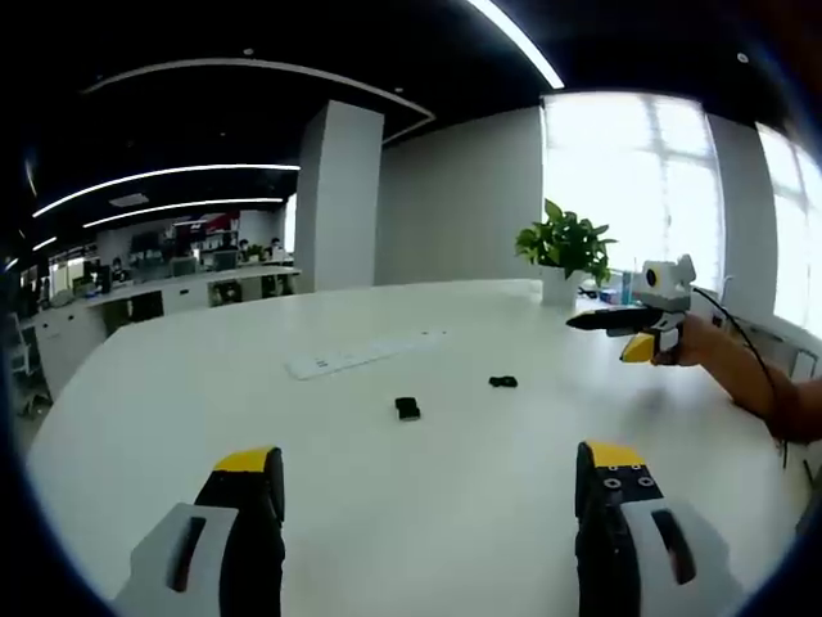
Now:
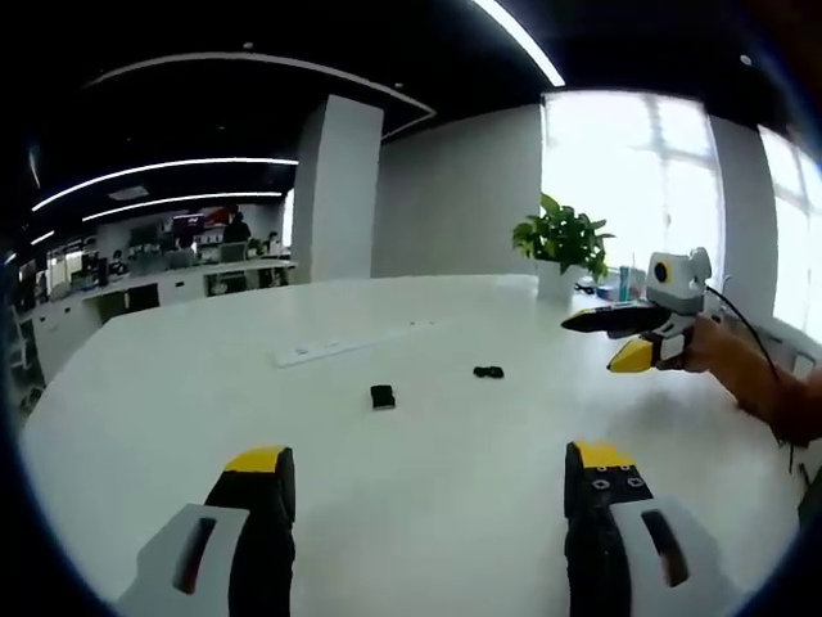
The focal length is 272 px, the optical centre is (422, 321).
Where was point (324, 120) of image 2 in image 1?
[325, 125]
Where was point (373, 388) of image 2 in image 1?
[397, 400]
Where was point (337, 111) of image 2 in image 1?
[337, 116]
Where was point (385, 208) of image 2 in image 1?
[387, 214]
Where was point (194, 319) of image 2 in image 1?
[204, 329]
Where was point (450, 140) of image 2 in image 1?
[450, 145]
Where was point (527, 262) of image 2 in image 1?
[531, 268]
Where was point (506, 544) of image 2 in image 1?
[530, 540]
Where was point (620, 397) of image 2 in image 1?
[626, 402]
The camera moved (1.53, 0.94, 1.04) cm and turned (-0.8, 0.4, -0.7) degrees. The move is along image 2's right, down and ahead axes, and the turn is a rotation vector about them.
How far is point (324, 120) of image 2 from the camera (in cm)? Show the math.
In image 1: (325, 125)
Lens distortion: too large to triangulate
Depth by eye ≈ 199.7 cm
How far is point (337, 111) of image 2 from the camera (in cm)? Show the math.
In image 1: (337, 116)
Lens distortion: too large to triangulate
Depth by eye ≈ 205.6 cm
